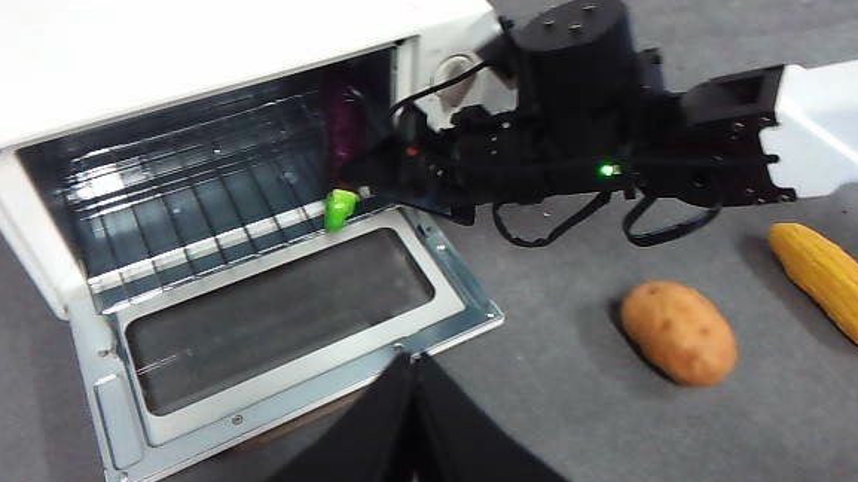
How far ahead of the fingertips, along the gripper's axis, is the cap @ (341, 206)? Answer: approximately 406 mm
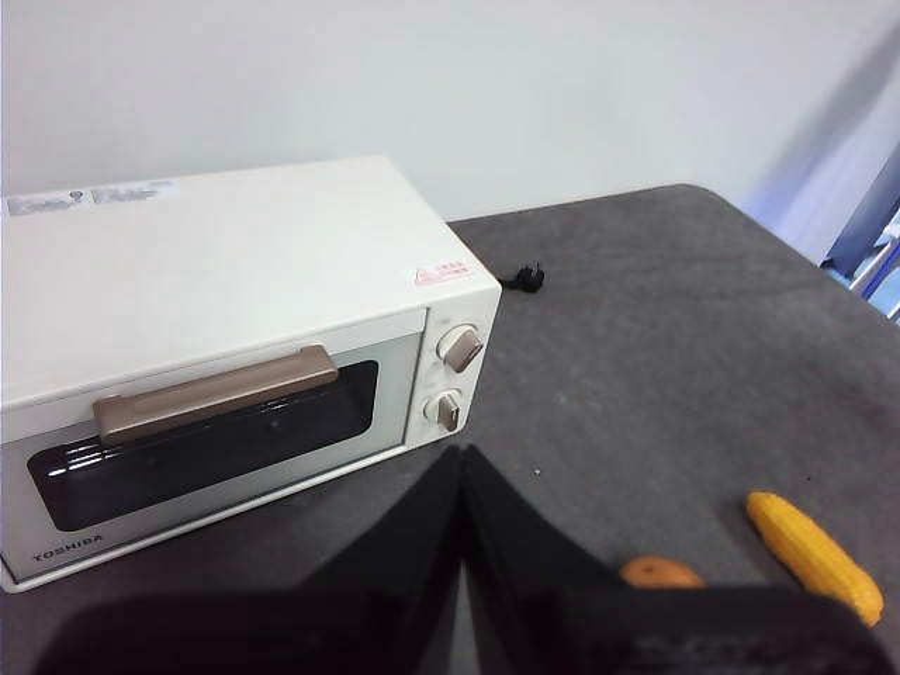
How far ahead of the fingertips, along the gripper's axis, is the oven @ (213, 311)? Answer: approximately 281 mm
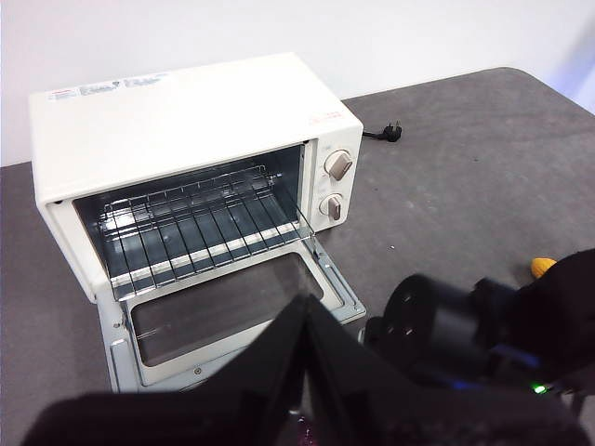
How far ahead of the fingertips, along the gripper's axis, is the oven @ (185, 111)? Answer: approximately 422 mm
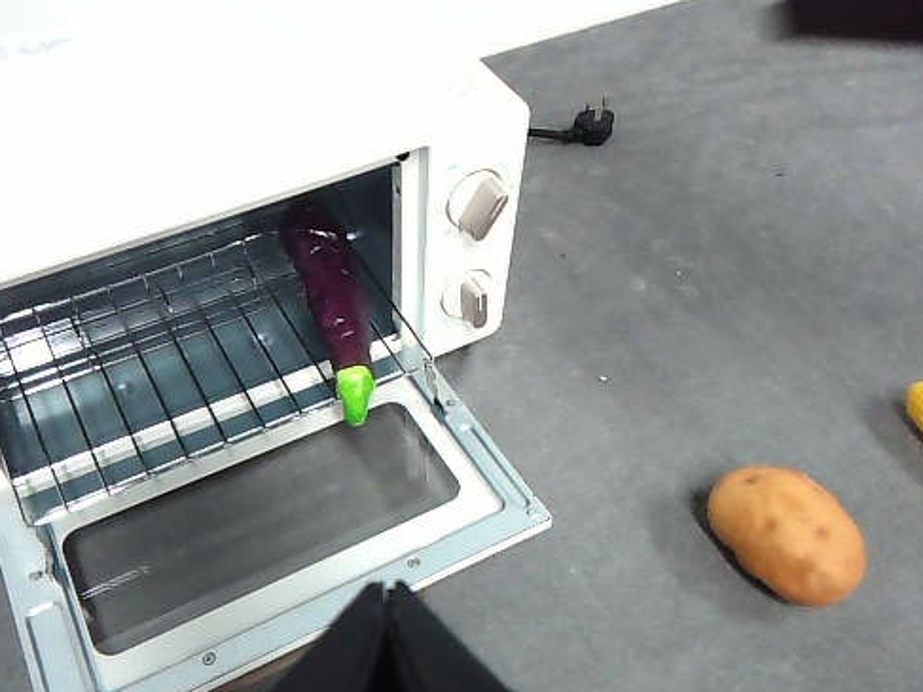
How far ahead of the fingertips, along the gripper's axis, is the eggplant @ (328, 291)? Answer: approximately 406 mm
